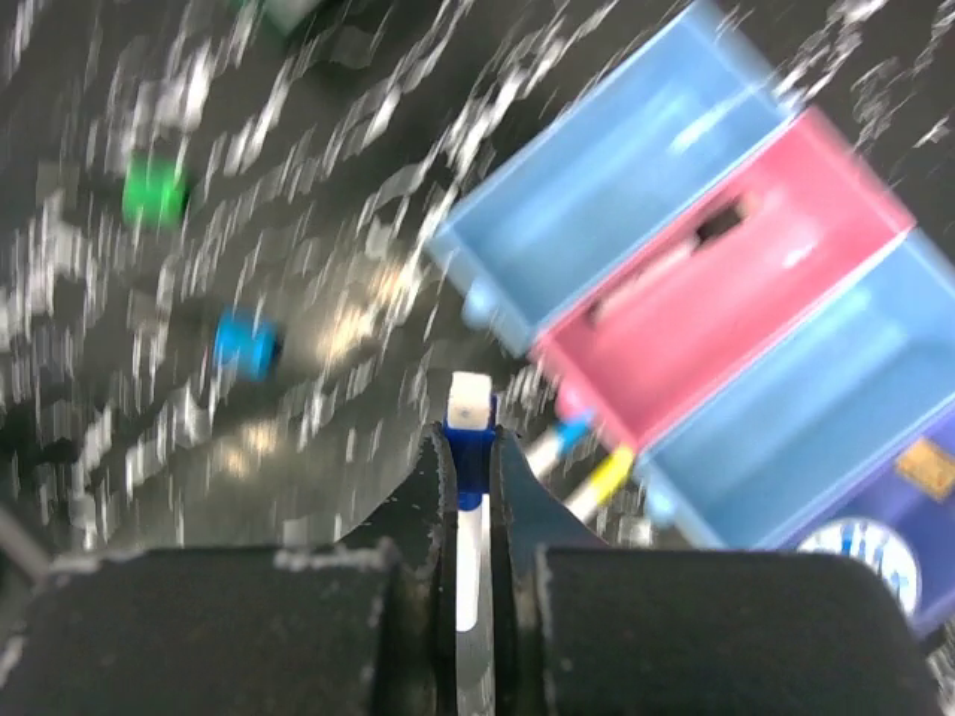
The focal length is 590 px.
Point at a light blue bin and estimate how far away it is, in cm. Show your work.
Pixel: (688, 108)
Edges: (466, 299), (754, 50)
Size in pixels = √((754 - 466)² + (299 - 50)²) = 381 px
Physical size ≈ 22.5 cm
Distance from the camera = focal length × physical size / size in pixels = 590 × 22.5 / 381 = 34.8 cm
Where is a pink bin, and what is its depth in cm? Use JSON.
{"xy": [781, 234], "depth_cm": 33.8}
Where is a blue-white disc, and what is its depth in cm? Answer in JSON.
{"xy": [881, 537], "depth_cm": 27.2}
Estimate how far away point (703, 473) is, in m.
0.348
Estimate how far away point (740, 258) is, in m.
0.341
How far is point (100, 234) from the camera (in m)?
0.392
